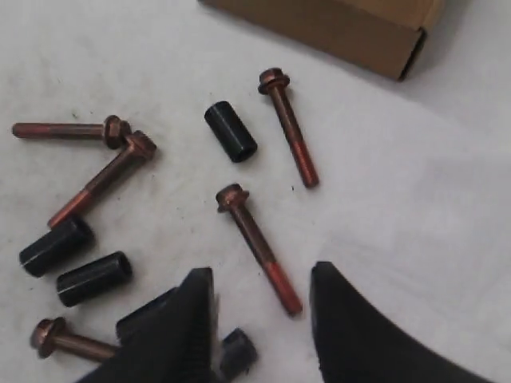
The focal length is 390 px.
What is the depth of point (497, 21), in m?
0.23
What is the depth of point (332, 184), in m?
0.22
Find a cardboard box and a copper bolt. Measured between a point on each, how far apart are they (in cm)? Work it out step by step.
Cardboard box: pixel (380, 35), depth ≈ 21.5 cm
Copper bolt: pixel (274, 84), depth ≈ 22.5 cm
Offset in the image plane ≈ 6.2 cm
Depth offset = 22.5 − 21.5 = 1.0 cm
Straight-line distance = √(offset in the image plane² + depth offset²) = √(6.2² + 1.0²) = 6.3 cm
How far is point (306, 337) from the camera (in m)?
0.20
